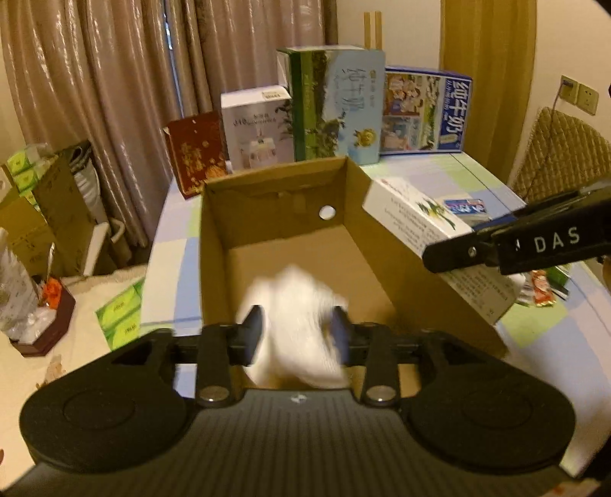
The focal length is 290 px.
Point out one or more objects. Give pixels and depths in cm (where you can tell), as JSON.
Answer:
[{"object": "blurred white cloth", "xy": [296, 325]}, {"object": "open cardboard box", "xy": [283, 214], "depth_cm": 43.3}]

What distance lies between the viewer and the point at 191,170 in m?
0.541

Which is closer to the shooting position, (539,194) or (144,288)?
(144,288)

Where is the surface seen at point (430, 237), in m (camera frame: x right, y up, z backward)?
(0.082, 0.003, -0.163)

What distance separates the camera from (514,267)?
0.299ft

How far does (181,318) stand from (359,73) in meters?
0.538

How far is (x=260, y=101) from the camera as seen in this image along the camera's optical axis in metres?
0.486

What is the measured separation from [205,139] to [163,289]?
0.302 m

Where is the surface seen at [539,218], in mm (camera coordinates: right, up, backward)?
(94, 10, -81)

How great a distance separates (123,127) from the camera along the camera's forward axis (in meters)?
1.190

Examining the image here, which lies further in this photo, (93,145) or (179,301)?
(93,145)

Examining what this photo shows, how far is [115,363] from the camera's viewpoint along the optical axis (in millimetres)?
67

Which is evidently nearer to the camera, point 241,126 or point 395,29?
point 241,126

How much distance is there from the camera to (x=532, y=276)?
1.133 feet

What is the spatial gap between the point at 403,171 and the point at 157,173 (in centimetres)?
133.6

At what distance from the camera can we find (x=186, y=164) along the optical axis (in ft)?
1.728

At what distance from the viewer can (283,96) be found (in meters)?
0.498
